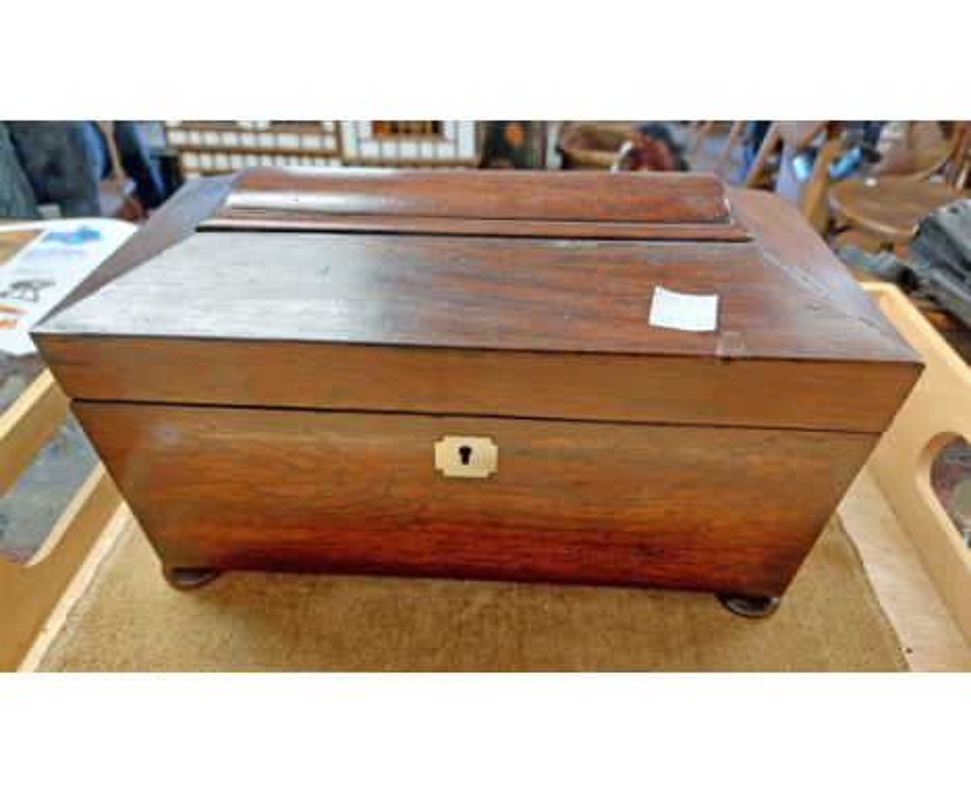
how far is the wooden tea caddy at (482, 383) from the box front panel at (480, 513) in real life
6 cm
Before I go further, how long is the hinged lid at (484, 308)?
29 cm
